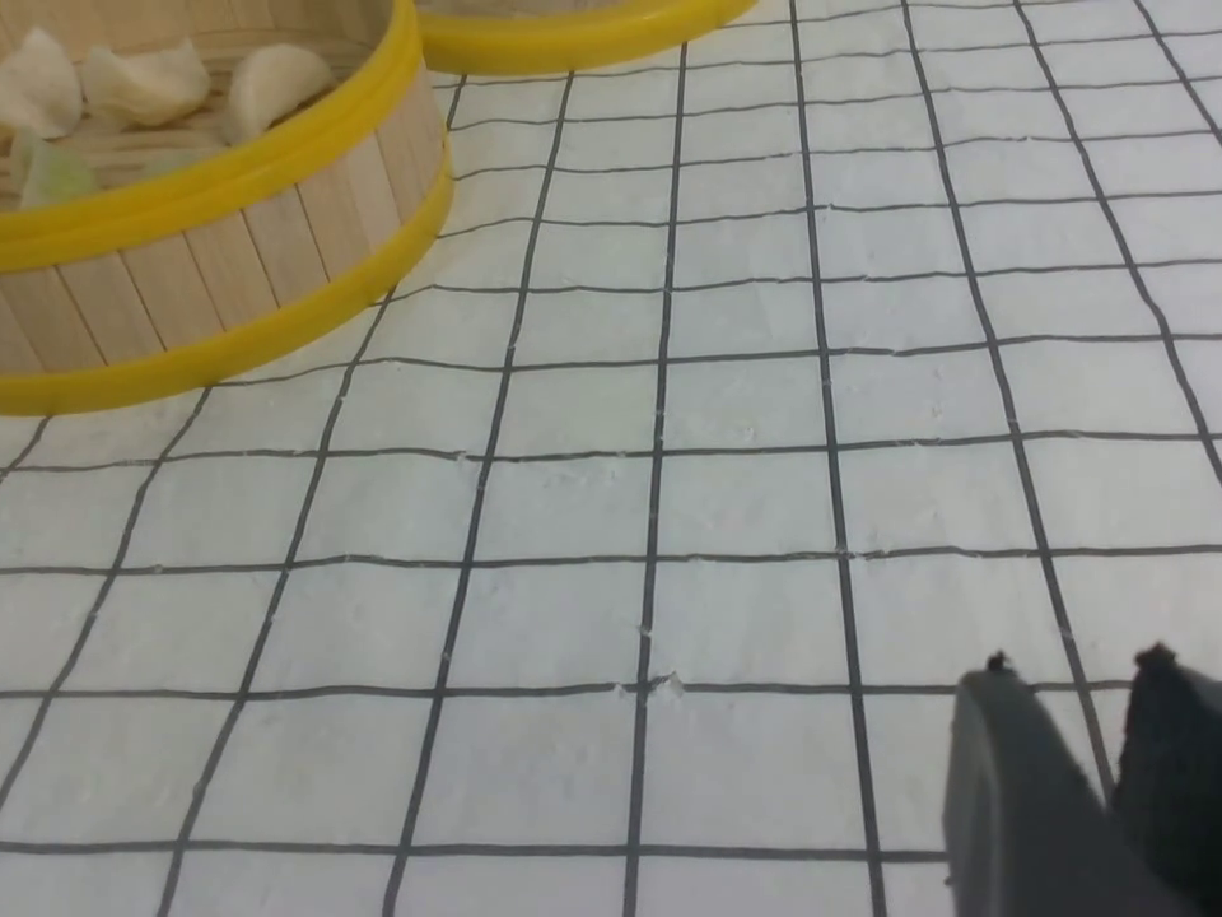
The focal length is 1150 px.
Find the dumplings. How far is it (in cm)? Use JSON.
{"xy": [144, 82], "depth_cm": 44.0}
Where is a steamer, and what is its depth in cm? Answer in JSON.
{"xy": [154, 288], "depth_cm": 35.3}
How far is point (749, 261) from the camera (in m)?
0.40
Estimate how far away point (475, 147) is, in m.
0.48
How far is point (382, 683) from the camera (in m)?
0.28
